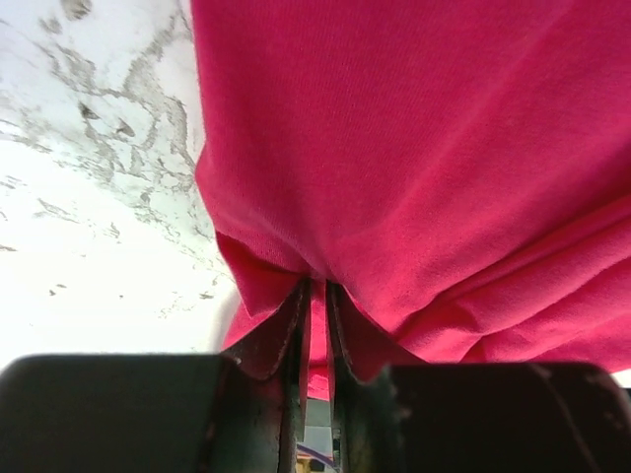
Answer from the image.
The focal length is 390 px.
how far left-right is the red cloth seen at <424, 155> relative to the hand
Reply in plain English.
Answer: That's 2.6 cm right.
